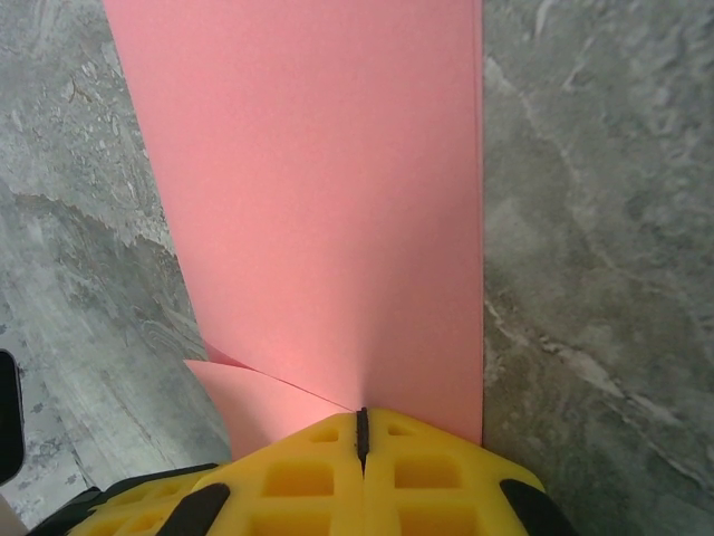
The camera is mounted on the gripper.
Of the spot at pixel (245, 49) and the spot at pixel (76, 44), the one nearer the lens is the spot at pixel (245, 49).
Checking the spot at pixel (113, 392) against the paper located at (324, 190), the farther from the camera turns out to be the spot at pixel (113, 392).
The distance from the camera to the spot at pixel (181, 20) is 9 cm.
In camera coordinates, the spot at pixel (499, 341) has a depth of 7 cm.
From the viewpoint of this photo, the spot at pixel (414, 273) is 7 cm away.
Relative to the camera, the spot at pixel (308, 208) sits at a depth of 8 cm.
